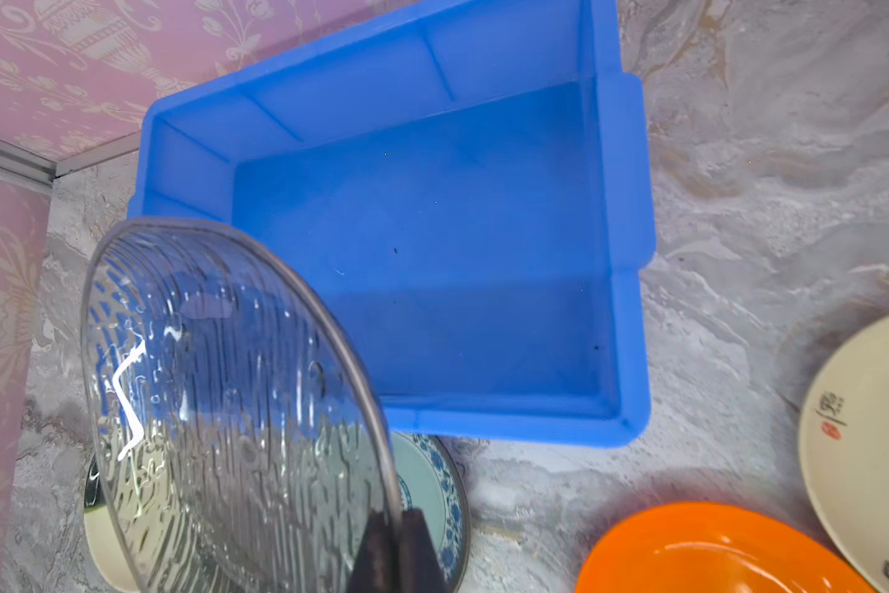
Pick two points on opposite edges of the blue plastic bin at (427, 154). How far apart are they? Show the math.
Real size ≈ 24.7 cm
Opposite edges: (355, 26), (451, 434)
Size in pixels = sqrt((451 - 355)^2 + (434 - 26)^2) = 419 px
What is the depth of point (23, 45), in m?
0.421
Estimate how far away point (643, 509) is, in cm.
25.8
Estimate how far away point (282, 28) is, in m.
0.399
